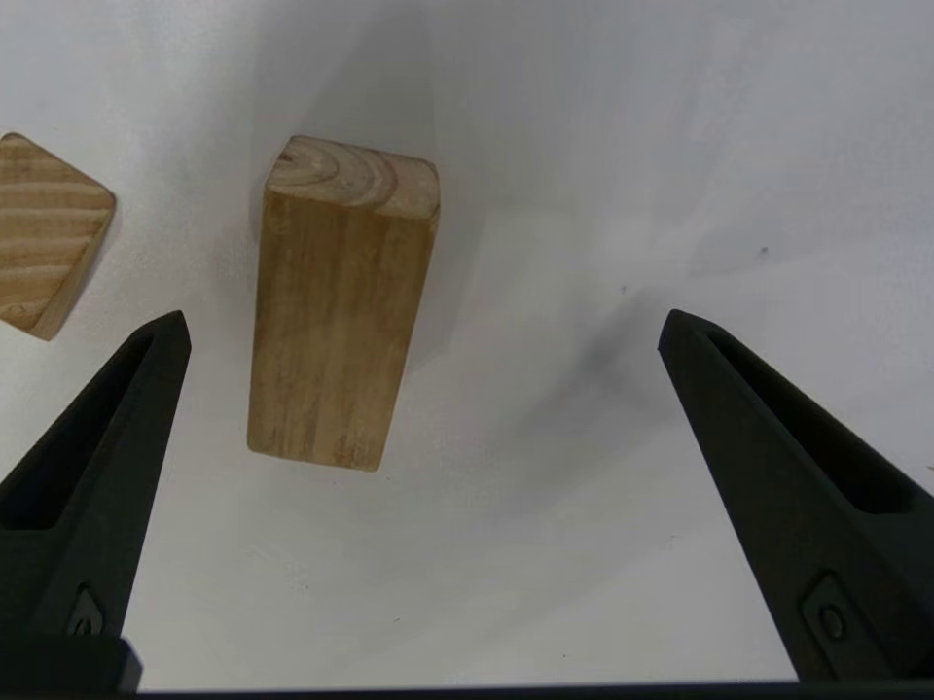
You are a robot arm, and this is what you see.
Seen from the wrist camera, is moving the wedge toward the oblong block at (340, 310) a move to the right or to the left?
=> right
Is the gripper opening of 10 millimetres wide enough to fit around the oblong block at (340, 310)? Return a boolean.
=> false
